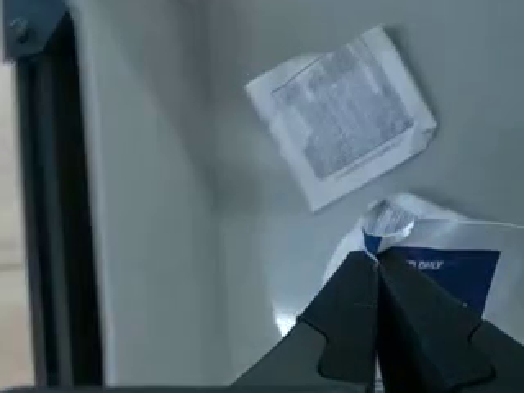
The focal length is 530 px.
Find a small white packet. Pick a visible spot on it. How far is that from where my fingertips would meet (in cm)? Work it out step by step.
Where the fingertips would meet: pixel (380, 283), depth ≈ 11.0 cm
Small white packet: pixel (339, 105), depth ≈ 17.6 cm
Forward = object depth − fingertip depth = 17.6 − 11.0 = 6.6 cm
Right of the fingertips ≈ -0.7 cm
Down from the fingertips ≈ -4.7 cm
Total distance = √(forward² + right² + down²) = √(6.6² + (-0.7)² + (-4.7)²) = 8.1 cm
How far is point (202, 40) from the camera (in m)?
0.19
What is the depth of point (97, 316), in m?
0.20
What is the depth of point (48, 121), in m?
0.20
